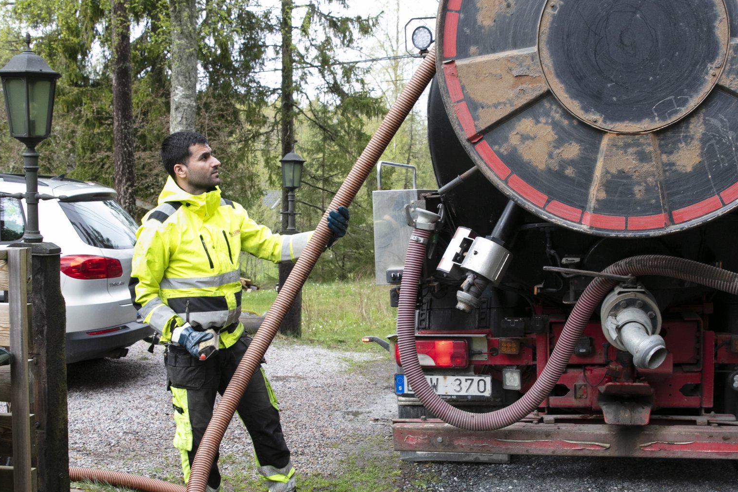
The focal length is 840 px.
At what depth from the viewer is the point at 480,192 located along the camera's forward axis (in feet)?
14.2

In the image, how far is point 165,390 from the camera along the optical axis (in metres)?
7.54

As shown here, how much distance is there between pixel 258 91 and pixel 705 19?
16013 mm

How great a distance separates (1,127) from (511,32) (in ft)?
64.1

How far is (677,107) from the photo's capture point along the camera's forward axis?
341cm

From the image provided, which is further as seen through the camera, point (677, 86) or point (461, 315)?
point (461, 315)

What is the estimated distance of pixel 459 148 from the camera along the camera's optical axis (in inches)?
169

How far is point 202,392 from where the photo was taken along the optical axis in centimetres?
377

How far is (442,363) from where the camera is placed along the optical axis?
15.6 feet

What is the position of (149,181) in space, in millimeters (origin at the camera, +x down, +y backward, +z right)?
(-1422, -18765, -4851)

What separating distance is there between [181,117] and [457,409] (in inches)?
383

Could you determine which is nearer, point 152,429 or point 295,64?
point 152,429

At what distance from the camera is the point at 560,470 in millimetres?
4942

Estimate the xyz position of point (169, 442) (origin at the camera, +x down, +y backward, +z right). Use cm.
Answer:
(135, -581, -137)

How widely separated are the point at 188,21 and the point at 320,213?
8431 millimetres

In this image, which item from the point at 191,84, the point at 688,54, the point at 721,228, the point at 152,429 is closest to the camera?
the point at 688,54

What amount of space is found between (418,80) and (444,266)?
0.91 meters

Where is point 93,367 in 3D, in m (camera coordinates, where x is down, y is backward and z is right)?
(1.22, -8.43, -2.75)

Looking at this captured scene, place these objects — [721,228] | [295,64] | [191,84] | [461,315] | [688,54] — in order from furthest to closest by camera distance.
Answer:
1. [295,64]
2. [191,84]
3. [461,315]
4. [721,228]
5. [688,54]

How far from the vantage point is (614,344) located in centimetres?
401

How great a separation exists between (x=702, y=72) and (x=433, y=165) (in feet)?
5.06

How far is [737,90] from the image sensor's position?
3.36m

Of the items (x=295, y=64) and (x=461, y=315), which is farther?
(x=295, y=64)
